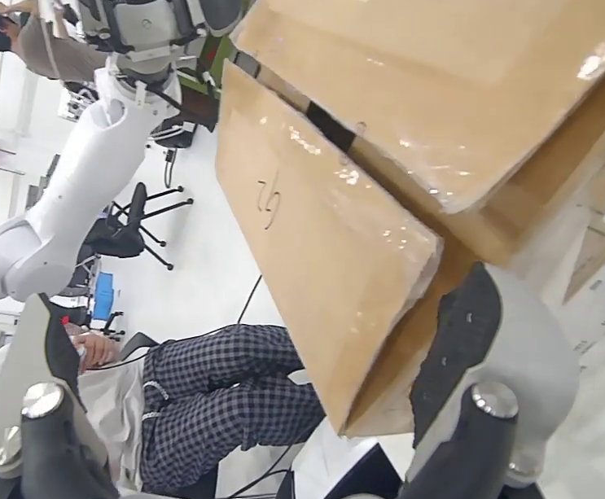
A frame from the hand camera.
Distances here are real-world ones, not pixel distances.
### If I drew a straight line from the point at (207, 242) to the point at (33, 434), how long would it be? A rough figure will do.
It comes to 260 centimetres.

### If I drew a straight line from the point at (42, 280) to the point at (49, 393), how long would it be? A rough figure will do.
It comes to 55 centimetres.

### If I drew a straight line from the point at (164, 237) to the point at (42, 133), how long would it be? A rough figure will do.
It comes to 318 centimetres.

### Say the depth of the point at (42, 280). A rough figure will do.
52 centimetres from the camera.

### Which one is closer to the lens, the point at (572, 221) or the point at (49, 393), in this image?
That would be the point at (49, 393).

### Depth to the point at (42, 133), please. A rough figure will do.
503 centimetres, roughly.

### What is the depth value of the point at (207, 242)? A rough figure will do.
Maybe 259 centimetres.

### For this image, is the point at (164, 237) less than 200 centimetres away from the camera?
No

